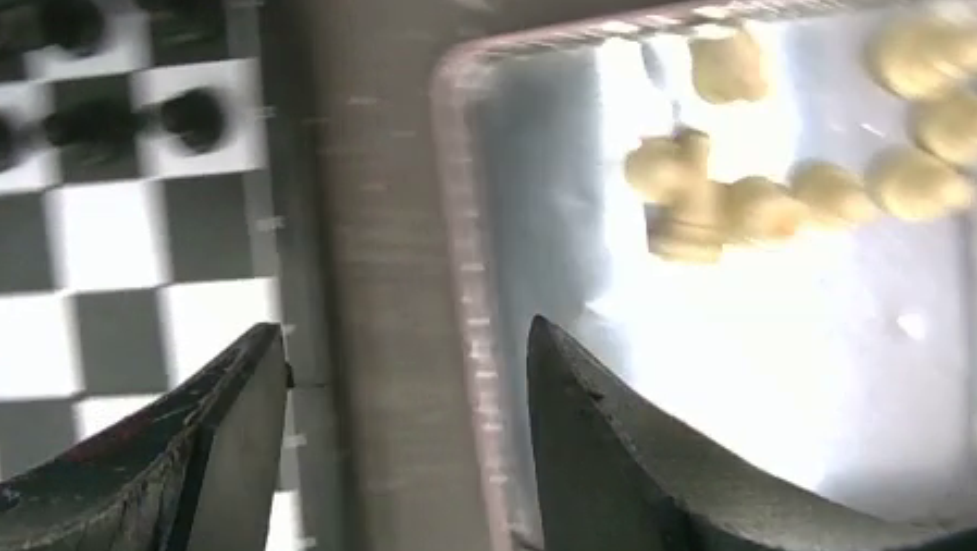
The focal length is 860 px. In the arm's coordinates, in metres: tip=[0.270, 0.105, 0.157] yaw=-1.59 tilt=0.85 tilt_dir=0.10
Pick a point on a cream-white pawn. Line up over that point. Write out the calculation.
Cream-white pawn: at (914, 186)
Spot straight below the gripper: (468, 271)
Offset right in the image ≈ 0.135 m
Offset up in the image ≈ 0.030 m
Image right, in the arm's axes = (cos(yaw), sin(yaw)) = (cos(-1.59), sin(-1.59)) = (-0.019, -1.000)
Image up, in the arm's axes = (-sin(yaw), cos(yaw)) = (1.000, -0.019)
Move = offset right · image right + offset up · image up = 0.135 · (-0.019, -1.000) + 0.030 · (1.000, -0.019) = (0.027, -0.136) m
Goal = tip + move = (0.270, 0.105) + (0.027, -0.136) = (0.297, -0.031) m
Distance to move = √(0.027² + (-0.136)²) = 0.139 m
Lined up before moving (within 0.02 m)? 0.139 ≥ 0.02, so no
